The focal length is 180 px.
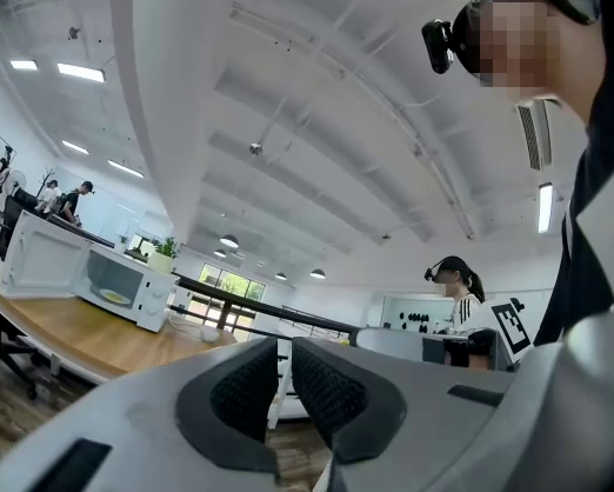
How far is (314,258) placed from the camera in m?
6.58

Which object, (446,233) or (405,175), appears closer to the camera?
(405,175)

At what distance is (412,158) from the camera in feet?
8.49

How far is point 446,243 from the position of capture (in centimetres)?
437.7

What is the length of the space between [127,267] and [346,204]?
434.6 cm

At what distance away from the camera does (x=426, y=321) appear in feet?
16.57

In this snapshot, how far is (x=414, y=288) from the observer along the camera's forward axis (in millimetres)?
4935

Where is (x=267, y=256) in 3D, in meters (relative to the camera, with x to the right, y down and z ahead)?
(-1.444, 0.368, 6.404)

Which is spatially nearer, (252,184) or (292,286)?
(252,184)

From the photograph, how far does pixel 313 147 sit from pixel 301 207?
2020 mm

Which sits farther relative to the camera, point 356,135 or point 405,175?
point 405,175

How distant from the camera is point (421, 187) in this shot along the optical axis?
10.148ft

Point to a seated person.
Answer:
(466,303)

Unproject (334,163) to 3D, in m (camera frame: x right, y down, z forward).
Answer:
(0.495, -1.423, 2.929)

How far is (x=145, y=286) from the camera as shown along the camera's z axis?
1.779 ft

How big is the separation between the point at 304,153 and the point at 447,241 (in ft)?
14.43

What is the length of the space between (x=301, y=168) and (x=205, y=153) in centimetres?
220.1

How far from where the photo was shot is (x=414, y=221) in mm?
4060
